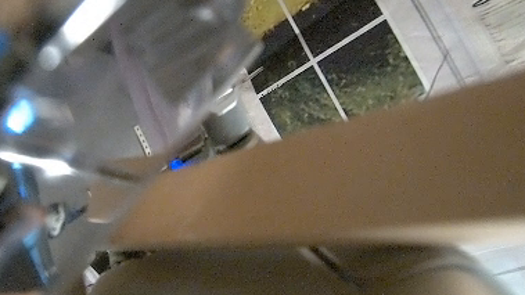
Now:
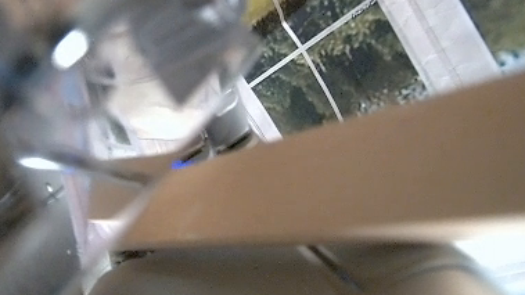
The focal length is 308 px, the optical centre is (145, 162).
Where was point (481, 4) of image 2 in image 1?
[282, 127]
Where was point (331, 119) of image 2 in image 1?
hidden
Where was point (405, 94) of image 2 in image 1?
hidden
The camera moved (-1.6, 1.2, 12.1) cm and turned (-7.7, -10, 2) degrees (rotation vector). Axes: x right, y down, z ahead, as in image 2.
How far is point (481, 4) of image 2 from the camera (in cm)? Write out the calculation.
Match in image 1: (282, 127)
Lens distortion: small, but non-square pixels can throw off triangulation
Depth ≈ 24.3 cm
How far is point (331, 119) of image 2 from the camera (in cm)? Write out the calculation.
Match in image 1: hidden, so can't triangulate
Depth ≈ 35.5 cm
